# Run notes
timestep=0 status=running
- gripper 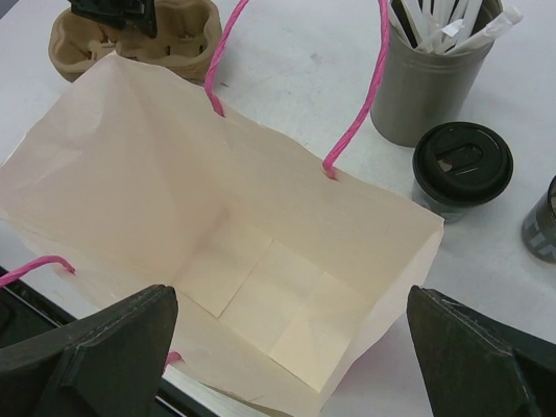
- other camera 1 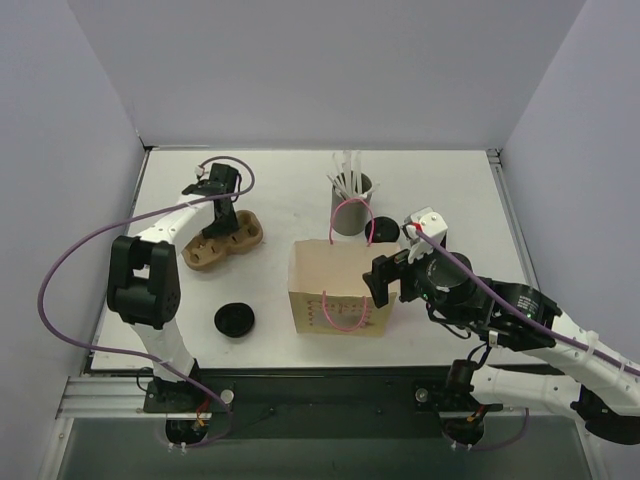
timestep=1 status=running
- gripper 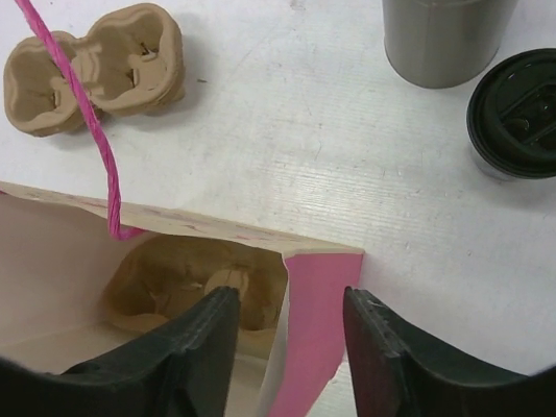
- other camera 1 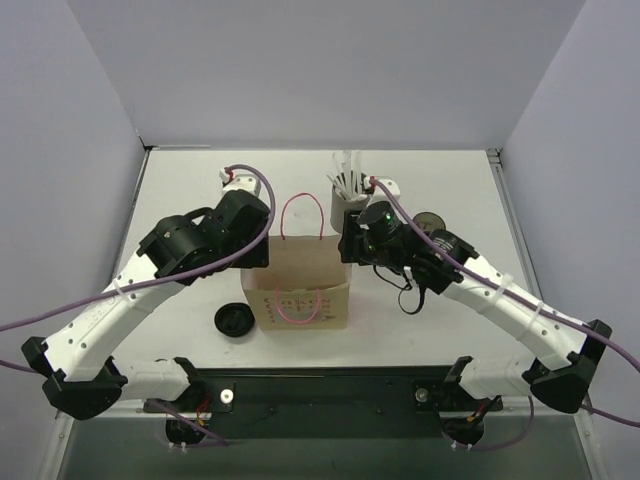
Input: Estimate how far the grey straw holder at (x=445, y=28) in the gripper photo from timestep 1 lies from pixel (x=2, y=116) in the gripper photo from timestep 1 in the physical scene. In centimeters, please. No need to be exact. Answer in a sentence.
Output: It comes to 54 centimeters.
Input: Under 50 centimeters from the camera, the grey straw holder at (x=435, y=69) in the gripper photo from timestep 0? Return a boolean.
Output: True
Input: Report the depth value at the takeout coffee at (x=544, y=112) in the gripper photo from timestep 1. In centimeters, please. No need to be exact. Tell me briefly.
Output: About 26 centimeters.
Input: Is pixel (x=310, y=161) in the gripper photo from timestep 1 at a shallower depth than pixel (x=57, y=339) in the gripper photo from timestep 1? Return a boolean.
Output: False
